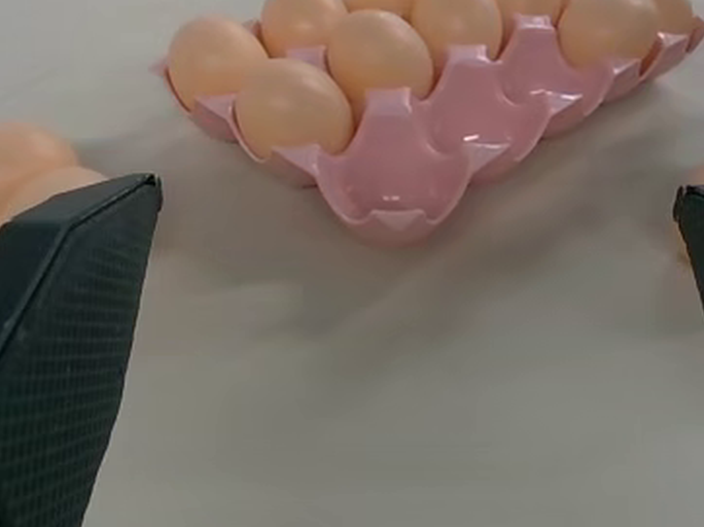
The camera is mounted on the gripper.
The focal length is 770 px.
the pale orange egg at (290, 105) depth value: 0.254 metres
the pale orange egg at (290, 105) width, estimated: 0.038 metres
